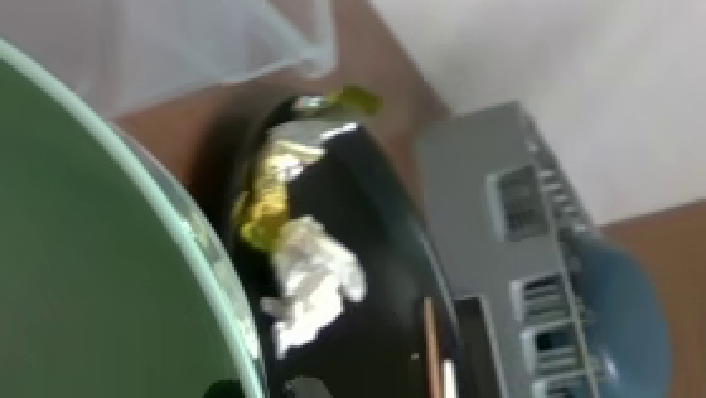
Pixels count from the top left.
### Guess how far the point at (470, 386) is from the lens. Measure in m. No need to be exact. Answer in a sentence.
The camera sees the point at (470, 386) at a depth of 0.63 meters.

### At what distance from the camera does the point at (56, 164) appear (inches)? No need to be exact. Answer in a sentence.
The camera sees the point at (56, 164) at a depth of 4 inches.

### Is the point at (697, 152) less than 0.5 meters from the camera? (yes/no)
No.

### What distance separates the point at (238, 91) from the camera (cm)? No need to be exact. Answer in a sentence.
From the viewpoint of this photo, the point at (238, 91) is 44 centimeters away.

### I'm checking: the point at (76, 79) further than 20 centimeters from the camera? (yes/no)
Yes.

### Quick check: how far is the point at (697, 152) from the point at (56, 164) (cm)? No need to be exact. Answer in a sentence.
As the crow flies, the point at (697, 152) to the point at (56, 164) is 112 centimeters.

